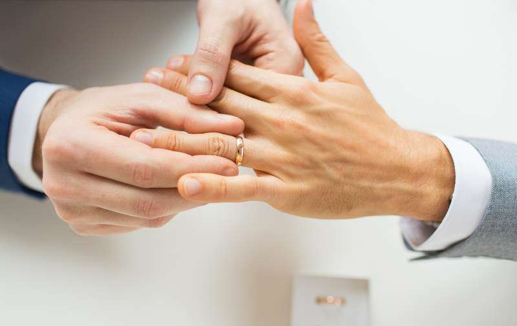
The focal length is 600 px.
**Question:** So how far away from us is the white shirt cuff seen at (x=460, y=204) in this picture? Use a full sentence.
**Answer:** The white shirt cuff seen at (x=460, y=204) is at a depth of 15.8 in.

